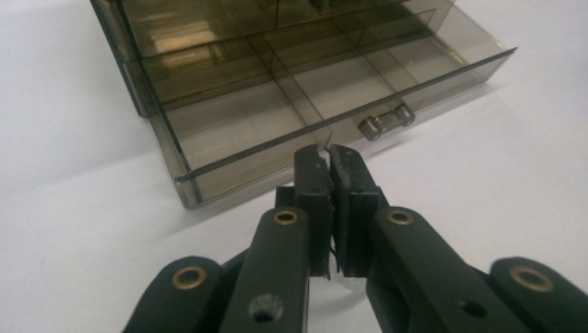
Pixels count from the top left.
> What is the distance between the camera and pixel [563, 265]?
6.0 inches
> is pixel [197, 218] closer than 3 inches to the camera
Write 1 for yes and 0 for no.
0
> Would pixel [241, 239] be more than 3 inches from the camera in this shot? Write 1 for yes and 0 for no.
1
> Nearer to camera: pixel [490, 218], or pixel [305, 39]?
pixel [490, 218]
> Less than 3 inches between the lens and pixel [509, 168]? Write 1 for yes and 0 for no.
0
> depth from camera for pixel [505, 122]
8.2 inches
